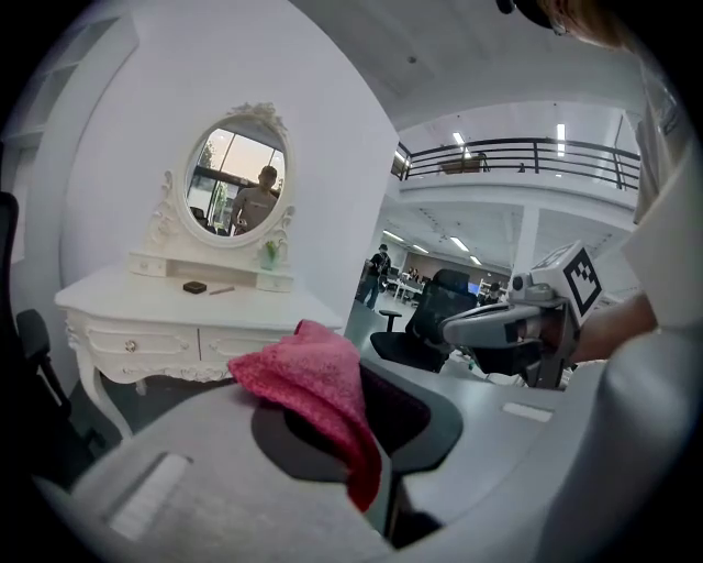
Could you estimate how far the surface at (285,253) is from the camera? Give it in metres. I'd say 0.856 metres.
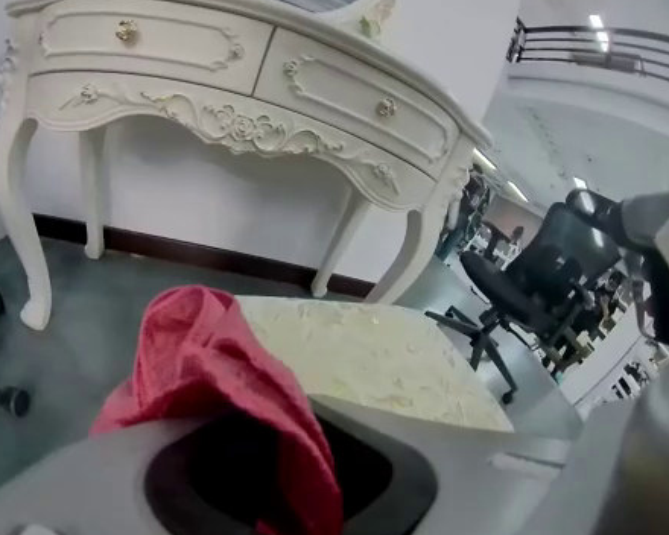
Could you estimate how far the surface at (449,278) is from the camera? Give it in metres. I'd say 2.574 metres.
